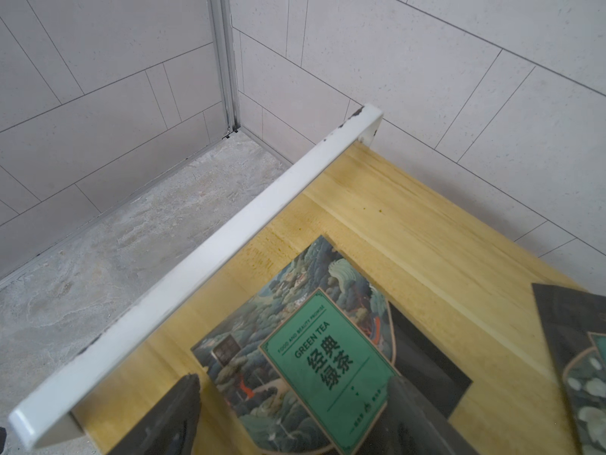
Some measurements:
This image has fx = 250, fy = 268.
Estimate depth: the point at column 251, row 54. 21.0 inches.
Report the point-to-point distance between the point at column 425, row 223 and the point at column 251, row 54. 21.0 inches.
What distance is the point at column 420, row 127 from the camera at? 15.7 inches.
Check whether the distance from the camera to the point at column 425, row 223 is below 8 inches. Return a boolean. True
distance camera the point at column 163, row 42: 18.6 inches.
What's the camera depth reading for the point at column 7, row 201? 16.3 inches.
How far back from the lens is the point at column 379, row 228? 5.7 inches.
